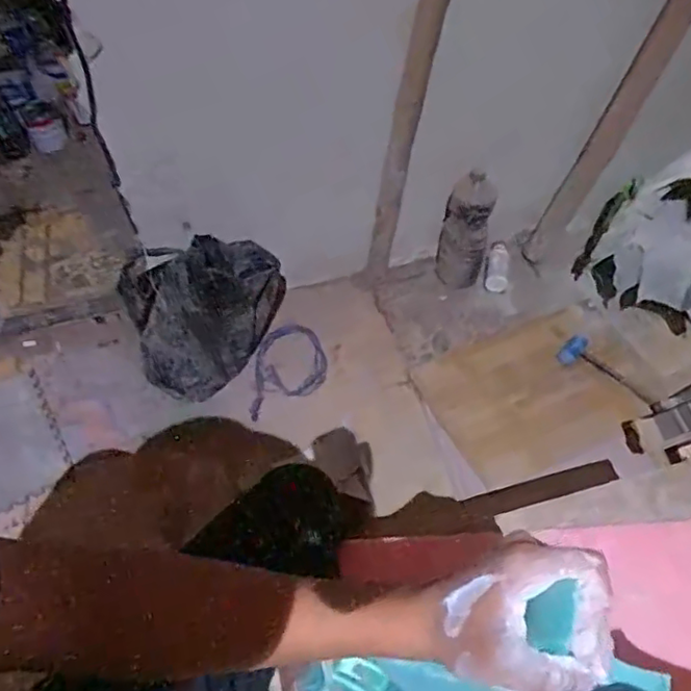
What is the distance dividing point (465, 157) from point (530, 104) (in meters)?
0.162

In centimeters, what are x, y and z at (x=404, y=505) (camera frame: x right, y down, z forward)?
(11.1, 30.3, 119.5)

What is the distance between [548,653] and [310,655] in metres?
0.149

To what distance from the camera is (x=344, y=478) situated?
1196mm

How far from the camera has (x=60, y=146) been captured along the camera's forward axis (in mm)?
1730

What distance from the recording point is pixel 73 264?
154.6cm

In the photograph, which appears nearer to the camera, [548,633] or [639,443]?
[548,633]

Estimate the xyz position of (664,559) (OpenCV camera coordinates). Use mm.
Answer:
(362, 242, 715)

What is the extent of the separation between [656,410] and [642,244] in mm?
327

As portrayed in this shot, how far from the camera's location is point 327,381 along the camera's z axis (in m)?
1.338

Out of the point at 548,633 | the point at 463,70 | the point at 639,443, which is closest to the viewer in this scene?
the point at 548,633

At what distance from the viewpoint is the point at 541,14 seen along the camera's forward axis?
37.55 inches

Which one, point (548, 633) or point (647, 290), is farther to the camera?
point (647, 290)

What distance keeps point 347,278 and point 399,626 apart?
3.724 ft

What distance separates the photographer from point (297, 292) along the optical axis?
1444 mm

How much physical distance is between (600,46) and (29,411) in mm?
1263

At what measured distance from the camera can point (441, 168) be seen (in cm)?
126.5

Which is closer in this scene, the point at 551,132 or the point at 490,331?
the point at 551,132

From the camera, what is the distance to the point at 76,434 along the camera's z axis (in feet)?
4.219

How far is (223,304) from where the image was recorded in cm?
120.0

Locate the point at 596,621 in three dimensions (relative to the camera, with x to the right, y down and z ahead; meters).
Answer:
(0.142, 0.156, 0.357)

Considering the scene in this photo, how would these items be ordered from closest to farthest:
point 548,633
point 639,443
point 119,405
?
point 548,633, point 639,443, point 119,405

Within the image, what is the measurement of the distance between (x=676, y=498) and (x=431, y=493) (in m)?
0.506
